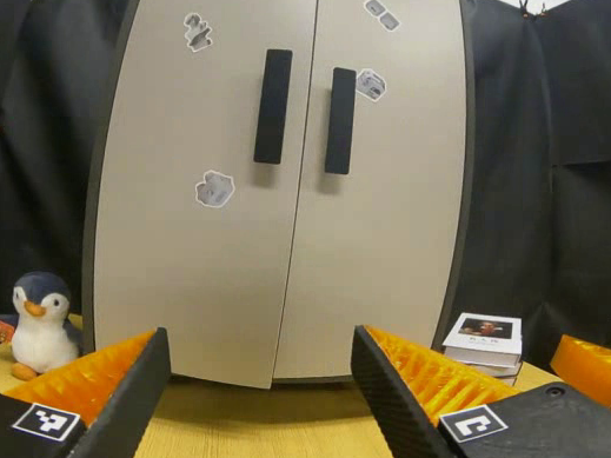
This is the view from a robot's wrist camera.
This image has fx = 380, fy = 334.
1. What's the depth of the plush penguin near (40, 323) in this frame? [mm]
roughly 477 mm
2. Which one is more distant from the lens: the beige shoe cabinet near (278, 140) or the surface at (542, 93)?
the surface at (542, 93)
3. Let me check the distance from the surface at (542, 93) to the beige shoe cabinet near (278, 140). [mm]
roughly 1222 mm
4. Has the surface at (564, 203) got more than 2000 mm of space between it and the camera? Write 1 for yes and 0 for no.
0
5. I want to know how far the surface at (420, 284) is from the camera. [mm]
roughly 542 mm
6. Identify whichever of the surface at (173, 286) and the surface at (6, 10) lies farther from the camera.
the surface at (6, 10)
